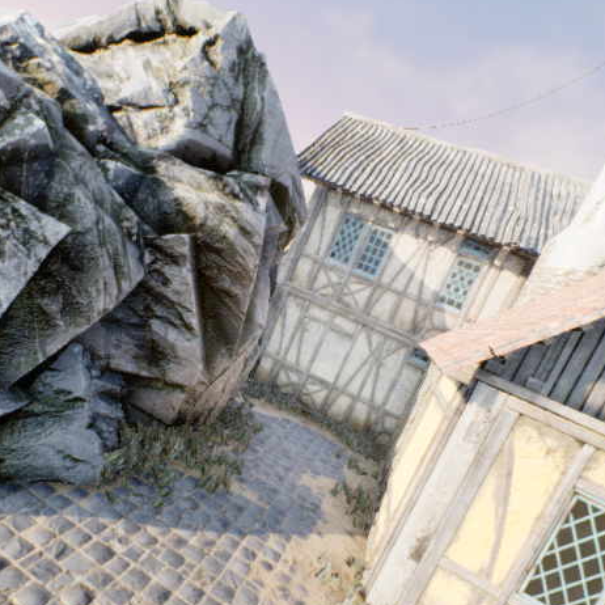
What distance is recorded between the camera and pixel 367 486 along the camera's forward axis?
8.30 meters

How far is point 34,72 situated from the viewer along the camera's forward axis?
18.5ft

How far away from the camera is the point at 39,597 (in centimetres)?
310

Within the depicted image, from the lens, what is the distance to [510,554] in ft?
14.4

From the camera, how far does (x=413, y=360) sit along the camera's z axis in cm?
1090

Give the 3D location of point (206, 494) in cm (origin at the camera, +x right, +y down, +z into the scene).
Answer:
(-136, 270, 557)

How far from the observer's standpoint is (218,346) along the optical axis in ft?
24.0

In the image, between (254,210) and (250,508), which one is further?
(254,210)

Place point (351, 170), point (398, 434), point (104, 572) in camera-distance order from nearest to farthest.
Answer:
1. point (104, 572)
2. point (398, 434)
3. point (351, 170)

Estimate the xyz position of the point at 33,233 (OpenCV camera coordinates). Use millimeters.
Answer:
(-2932, -737, 4410)

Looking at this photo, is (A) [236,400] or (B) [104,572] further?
(A) [236,400]

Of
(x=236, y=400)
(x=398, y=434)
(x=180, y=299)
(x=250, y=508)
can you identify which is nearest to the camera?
(x=250, y=508)

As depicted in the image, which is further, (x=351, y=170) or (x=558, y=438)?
(x=351, y=170)

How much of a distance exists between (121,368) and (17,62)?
4.30 metres

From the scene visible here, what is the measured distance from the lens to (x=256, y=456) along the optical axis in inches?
292

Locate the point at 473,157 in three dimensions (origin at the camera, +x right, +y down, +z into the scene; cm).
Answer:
(502, -423, 1340)

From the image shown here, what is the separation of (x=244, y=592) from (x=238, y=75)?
311 inches

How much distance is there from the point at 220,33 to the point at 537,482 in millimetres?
8173

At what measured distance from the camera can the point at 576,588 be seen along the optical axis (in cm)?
425

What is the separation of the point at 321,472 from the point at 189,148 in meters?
6.27

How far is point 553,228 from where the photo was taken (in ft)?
35.4

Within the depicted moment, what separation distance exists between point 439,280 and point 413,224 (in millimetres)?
1549

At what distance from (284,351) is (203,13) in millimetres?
7710
